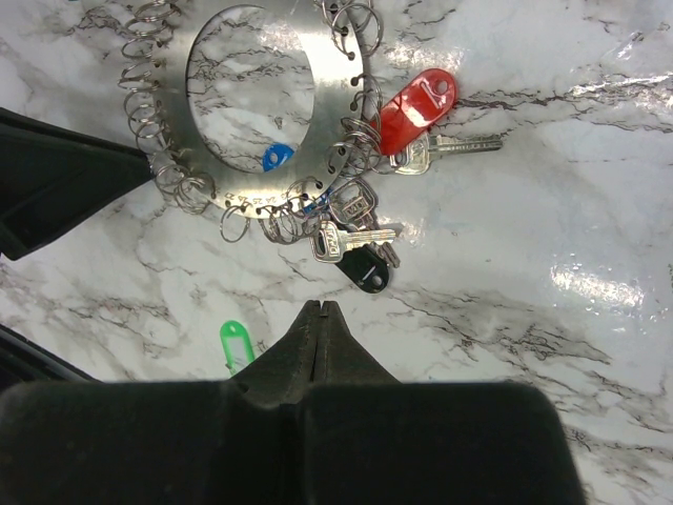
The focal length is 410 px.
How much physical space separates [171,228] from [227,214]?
5.2cm

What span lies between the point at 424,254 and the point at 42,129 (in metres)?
0.218

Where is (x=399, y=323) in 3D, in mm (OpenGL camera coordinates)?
(34, -39, -238)

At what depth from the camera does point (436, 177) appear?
0.203m

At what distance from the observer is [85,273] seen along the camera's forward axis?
0.343 metres

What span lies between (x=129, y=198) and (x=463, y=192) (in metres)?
0.230

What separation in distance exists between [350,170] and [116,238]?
20.2cm

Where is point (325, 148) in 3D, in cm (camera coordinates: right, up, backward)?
(-0.7, 5.7, -22.1)

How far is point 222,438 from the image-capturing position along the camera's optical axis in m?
0.037

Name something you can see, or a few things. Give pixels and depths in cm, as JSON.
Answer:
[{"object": "red key", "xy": [422, 100], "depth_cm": 19.1}]

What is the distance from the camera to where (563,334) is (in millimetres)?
203

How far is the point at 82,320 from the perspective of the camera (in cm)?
36.6

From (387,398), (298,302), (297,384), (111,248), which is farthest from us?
(111,248)

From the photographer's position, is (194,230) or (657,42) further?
(194,230)

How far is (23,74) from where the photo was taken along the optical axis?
0.297 meters

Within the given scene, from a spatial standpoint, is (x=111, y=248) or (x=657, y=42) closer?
(x=657, y=42)

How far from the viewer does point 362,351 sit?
0.096 m

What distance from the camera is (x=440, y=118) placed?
19.1 centimetres
